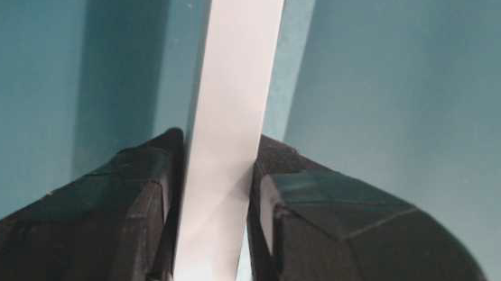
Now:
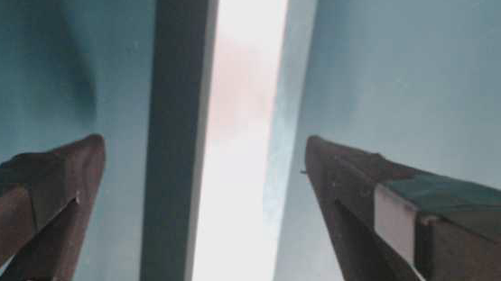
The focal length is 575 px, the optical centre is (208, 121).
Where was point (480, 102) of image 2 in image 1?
[446, 84]
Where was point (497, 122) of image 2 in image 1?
[457, 101]
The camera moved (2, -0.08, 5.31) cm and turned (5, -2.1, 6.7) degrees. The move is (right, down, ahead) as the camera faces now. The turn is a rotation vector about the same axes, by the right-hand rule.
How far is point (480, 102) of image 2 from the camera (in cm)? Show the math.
Same point in image 1: (446, 84)
Lens distortion: small
Without the rotation = (446, 84) rotated by (-5, 2.1, -6.7) degrees = (467, 105)
Parallax in x = 467 - 480 = -13 px
Pixels from centre = 467 - 208 = 259 px
Depth = (focal length * move right - pixels from centre * move ahead) / parallax = (575 * 2 - 259 * 5.31) / (-13) = (1150 - 1375.29) / (-13) = -225.29 / (-13) = 17.3 cm
